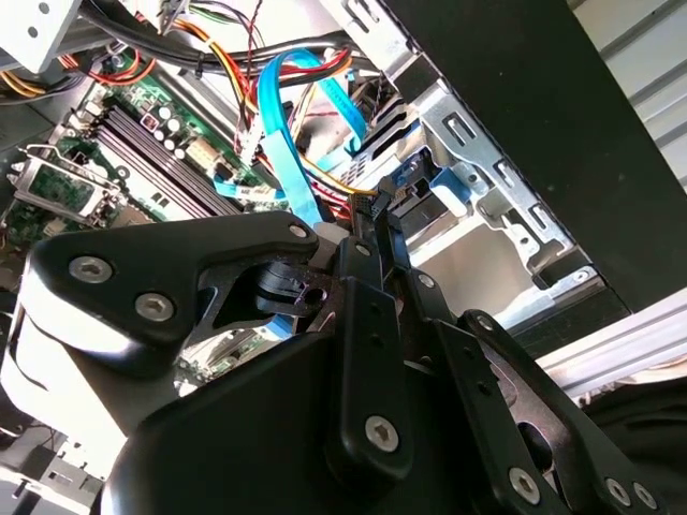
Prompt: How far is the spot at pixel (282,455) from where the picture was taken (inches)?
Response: Estimated at 2.4 in.

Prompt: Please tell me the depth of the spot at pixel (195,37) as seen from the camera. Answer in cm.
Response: Estimated at 24.1 cm.

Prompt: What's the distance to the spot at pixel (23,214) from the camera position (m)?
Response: It's roughly 0.372 m from the lens.

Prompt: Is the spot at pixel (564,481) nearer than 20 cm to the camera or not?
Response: Yes.

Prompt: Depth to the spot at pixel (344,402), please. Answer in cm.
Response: Roughly 6.6 cm.

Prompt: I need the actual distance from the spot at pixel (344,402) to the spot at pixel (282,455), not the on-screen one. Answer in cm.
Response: approx 1.2 cm

